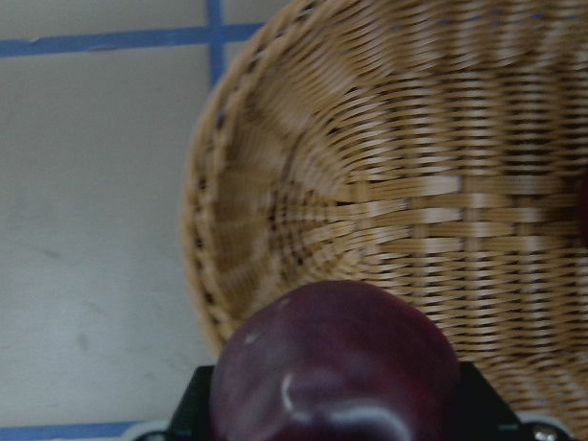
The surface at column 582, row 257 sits 10.3 in from the camera.
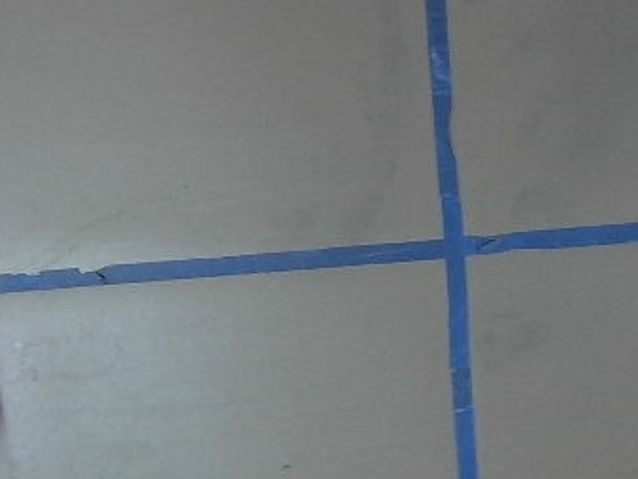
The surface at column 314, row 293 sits 17.5 in from the camera.
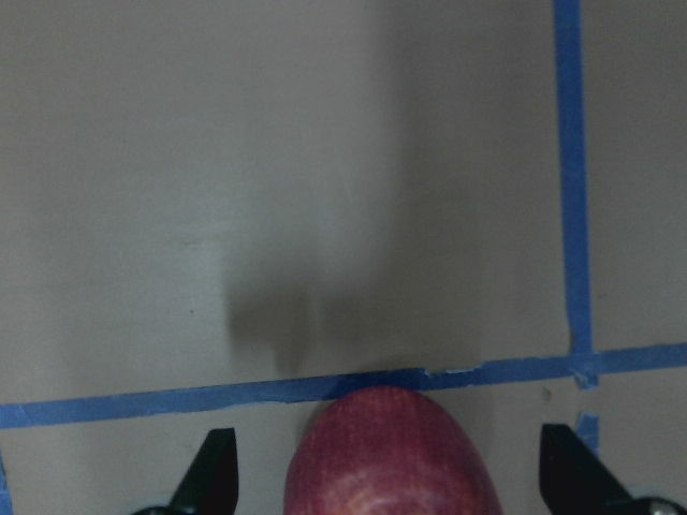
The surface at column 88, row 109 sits 7.1 in from the camera.
